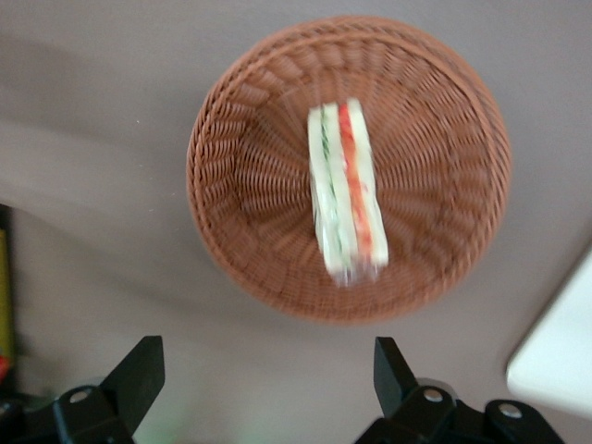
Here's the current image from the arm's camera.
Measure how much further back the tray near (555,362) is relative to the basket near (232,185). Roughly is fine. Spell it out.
Seven centimetres

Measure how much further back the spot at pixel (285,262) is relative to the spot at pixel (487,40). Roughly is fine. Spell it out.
Nine centimetres

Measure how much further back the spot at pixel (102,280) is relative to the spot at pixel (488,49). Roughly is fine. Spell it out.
Fourteen centimetres

